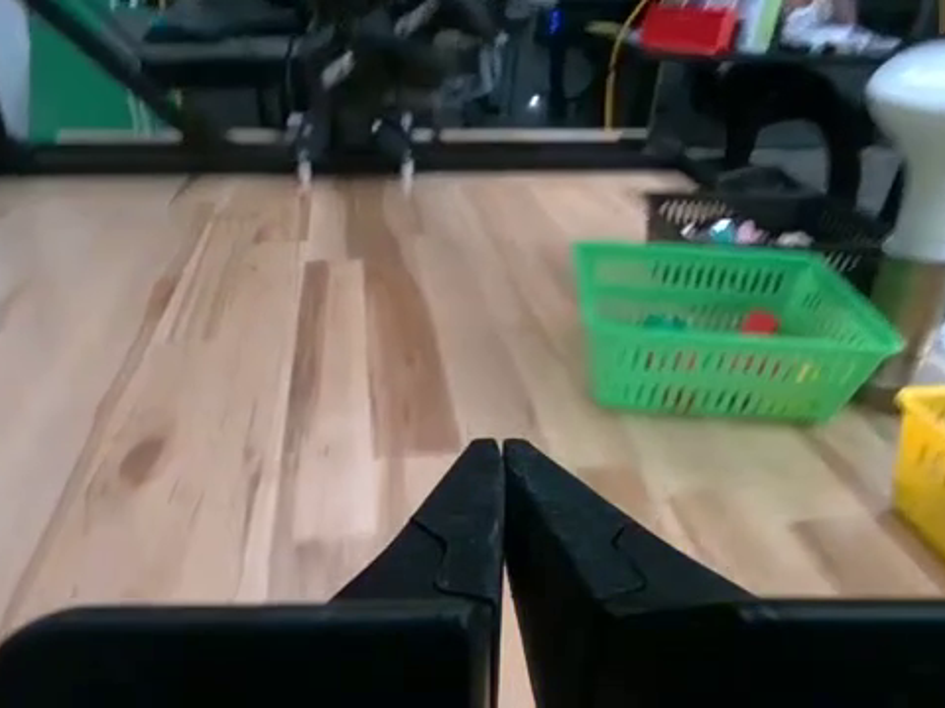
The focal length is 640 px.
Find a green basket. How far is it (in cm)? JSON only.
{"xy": [703, 370], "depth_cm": 31.9}
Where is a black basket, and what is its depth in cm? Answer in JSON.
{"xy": [717, 205], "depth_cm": 50.9}
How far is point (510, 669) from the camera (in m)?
0.220
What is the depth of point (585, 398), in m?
0.355
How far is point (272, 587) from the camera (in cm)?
24.4
